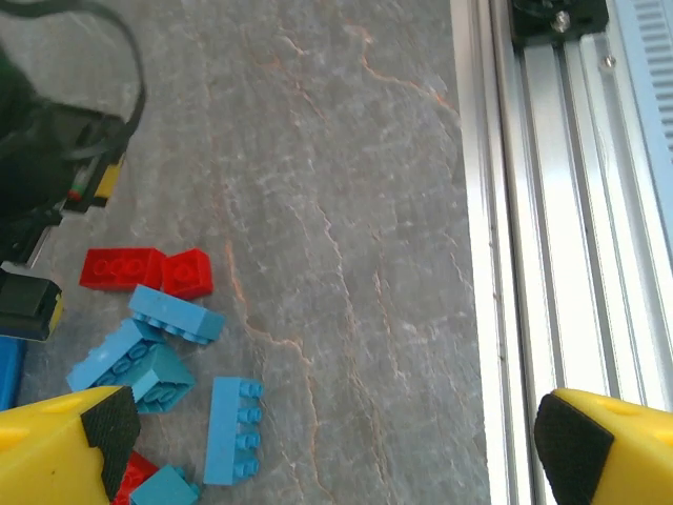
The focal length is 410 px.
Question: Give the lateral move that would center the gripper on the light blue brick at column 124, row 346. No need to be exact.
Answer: left 15 centimeters

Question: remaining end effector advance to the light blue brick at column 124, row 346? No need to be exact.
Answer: 17 centimeters

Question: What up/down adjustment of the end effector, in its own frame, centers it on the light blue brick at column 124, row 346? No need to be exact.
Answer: down 12 centimeters

